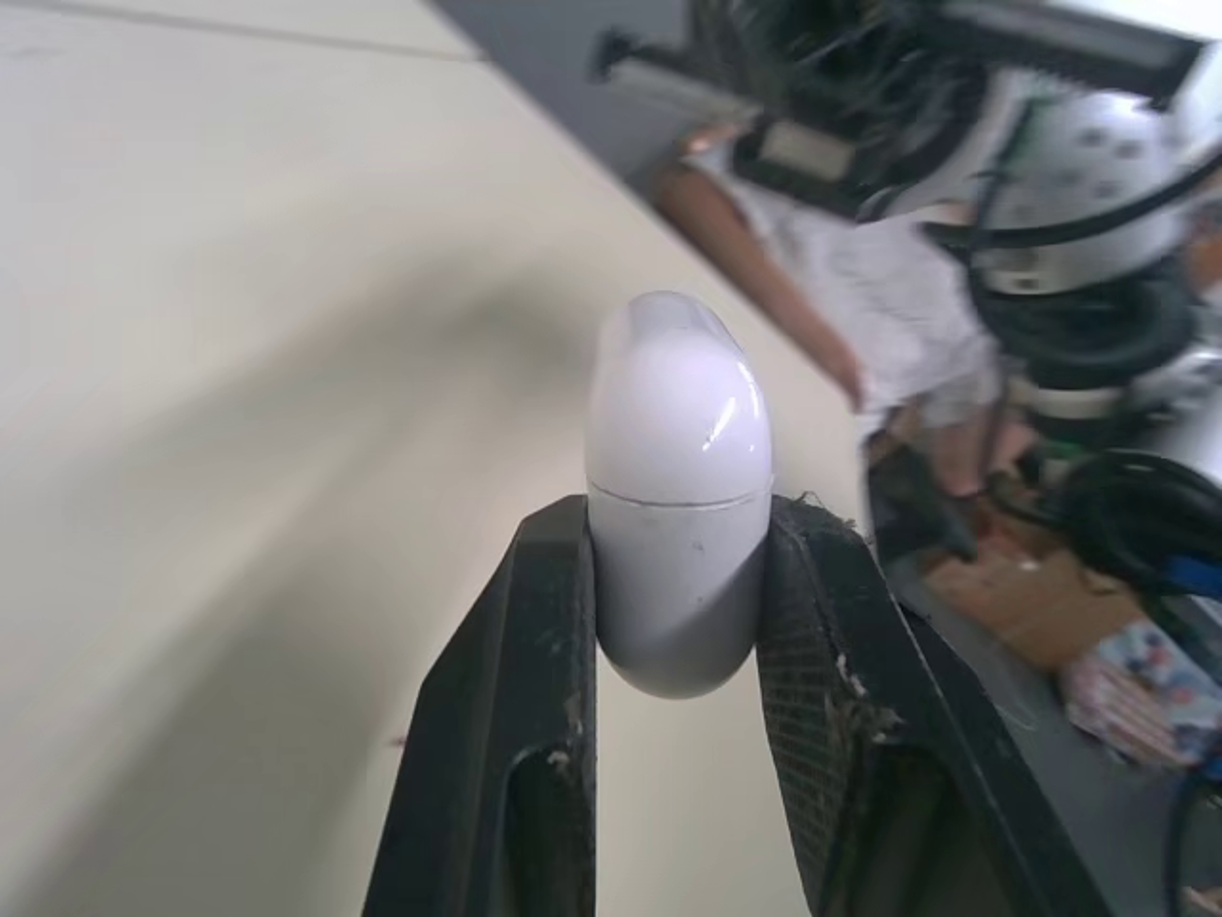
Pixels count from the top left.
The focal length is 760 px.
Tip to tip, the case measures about 48 millimeters.
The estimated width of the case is 20 millimeters.
